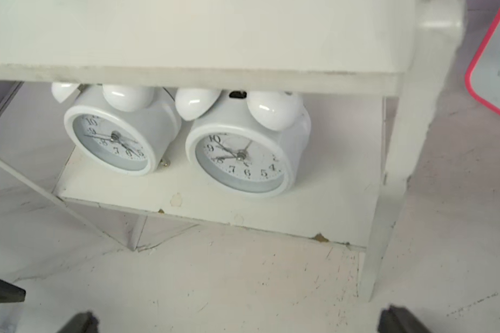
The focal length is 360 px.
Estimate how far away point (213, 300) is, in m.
0.42
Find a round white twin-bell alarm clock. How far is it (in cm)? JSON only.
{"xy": [122, 122], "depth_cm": 26.3}
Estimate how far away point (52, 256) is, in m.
0.49
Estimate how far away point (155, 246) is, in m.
0.47
